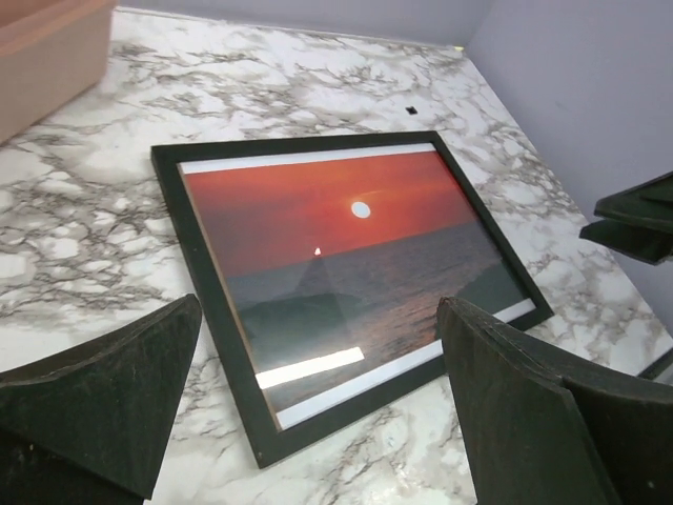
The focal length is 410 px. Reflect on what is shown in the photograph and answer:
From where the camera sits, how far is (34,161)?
39.2 cm

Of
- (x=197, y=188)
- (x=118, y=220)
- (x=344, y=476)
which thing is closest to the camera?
(x=344, y=476)

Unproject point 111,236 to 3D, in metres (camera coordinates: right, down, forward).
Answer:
(-0.215, -0.020, 0.387)

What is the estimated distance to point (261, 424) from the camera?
352 millimetres

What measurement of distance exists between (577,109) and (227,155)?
670 millimetres

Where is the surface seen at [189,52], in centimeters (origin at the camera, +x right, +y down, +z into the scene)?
(-20.3, -27.9, 55.4)

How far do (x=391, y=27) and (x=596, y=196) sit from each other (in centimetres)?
50.8

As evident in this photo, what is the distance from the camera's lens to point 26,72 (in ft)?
1.15

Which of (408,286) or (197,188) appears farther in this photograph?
(408,286)

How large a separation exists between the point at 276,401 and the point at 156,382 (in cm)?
27.1

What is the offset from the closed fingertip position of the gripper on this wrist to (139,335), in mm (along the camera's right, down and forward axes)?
(-44, 1, -45)

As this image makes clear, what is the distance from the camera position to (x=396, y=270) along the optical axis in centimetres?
49.8

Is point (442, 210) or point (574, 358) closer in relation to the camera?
point (574, 358)

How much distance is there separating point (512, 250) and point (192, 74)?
504mm

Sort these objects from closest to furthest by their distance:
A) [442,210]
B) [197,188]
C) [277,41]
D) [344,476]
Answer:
1. [344,476]
2. [197,188]
3. [442,210]
4. [277,41]

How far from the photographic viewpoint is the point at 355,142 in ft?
1.89

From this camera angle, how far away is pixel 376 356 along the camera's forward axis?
0.43 m

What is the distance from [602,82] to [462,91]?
0.24m

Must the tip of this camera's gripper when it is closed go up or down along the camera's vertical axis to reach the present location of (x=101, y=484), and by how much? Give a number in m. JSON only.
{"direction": "down", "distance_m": 0.029}

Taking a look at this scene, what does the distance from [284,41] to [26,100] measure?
0.40 metres

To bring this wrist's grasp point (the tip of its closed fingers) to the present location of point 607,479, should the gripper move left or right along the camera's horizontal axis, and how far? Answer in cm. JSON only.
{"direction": "right", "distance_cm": 4.9}

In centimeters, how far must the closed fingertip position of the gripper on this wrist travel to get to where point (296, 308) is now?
27.4

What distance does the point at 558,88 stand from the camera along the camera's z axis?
78.8cm

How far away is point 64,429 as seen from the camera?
0.242ft

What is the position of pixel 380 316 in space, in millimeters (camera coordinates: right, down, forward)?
(45, 65, 458)

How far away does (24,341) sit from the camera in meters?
0.32
